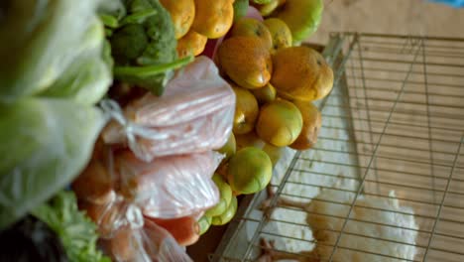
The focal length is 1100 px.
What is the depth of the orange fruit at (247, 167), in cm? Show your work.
Endpoints: (248, 146), (248, 194)
Actual span ≈ 7.0 cm
Span in the image = 194 - 146 = 48 px
Depth = focal length × actual span / span in the image = 1100 × 7.0 / 48 = 160.4 cm
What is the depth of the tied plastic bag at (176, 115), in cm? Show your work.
Endpoints: (103, 142), (219, 72)
Actual span ≈ 16.9 cm
Span in the image = √((219 - 103)² + (142 - 72)²) = 135 px
Depth = focal length × actual span / span in the image = 1100 × 16.9 / 135 = 137.7 cm
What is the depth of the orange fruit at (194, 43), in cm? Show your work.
Endpoints: (177, 43), (206, 43)
Actual span ≈ 4.2 cm
Span in the image = 206 - 177 = 29 px
Depth = focal length × actual span / span in the image = 1100 × 4.2 / 29 = 159.3 cm
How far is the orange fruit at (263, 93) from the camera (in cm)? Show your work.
Endpoints: (256, 98), (275, 89)
Actual span ≈ 3.3 cm
Span in the image = √((275 - 256)² + (98 - 89)²) = 21 px
Depth = focal length × actual span / span in the image = 1100 × 3.3 / 21 = 172.9 cm
